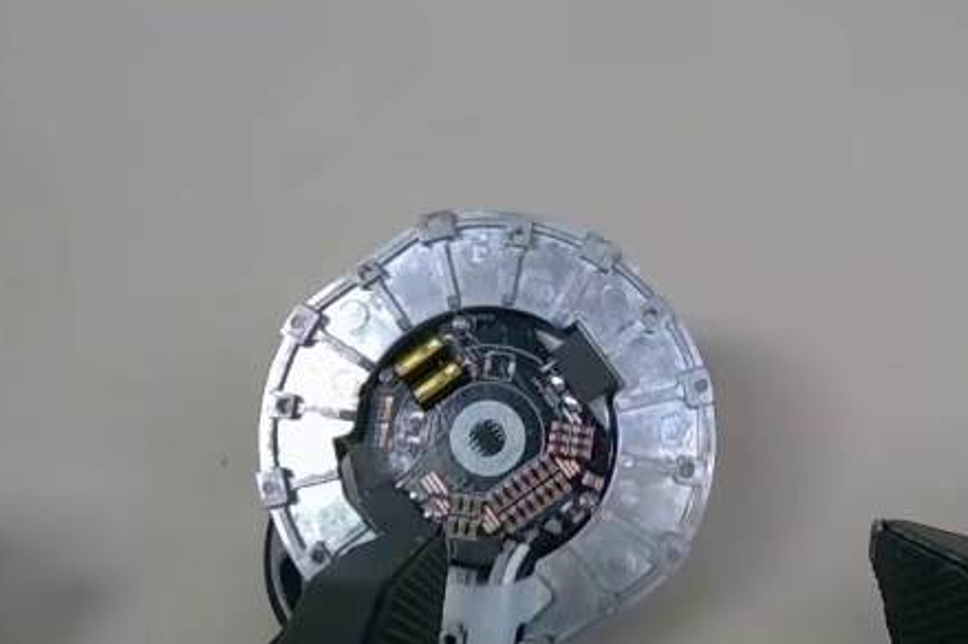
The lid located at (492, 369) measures 86 mm across.
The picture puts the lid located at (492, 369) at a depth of 170 mm.
